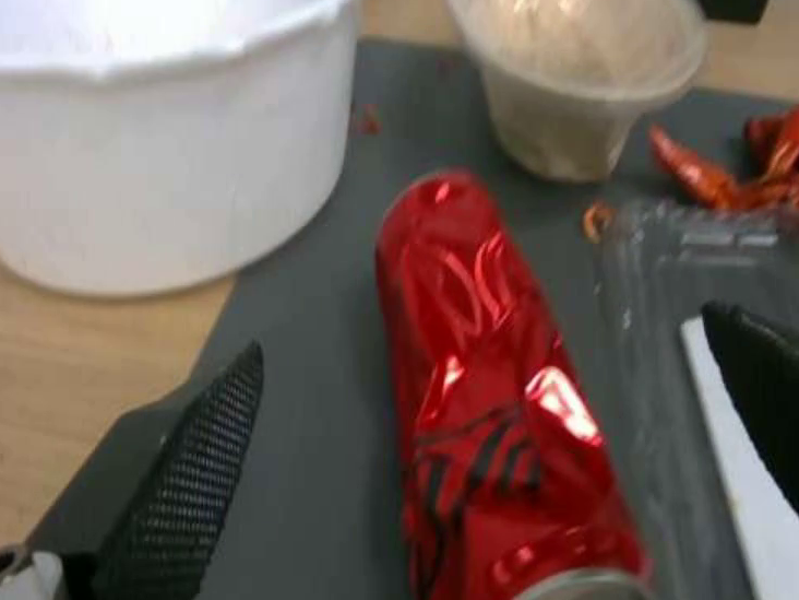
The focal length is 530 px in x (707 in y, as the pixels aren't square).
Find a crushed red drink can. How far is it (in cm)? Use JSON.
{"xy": [528, 559], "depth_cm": 12.6}
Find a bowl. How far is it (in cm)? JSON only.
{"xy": [586, 39], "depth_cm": 36.4}
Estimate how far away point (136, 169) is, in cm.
19.8
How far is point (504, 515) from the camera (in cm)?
13.6
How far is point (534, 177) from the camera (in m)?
0.321
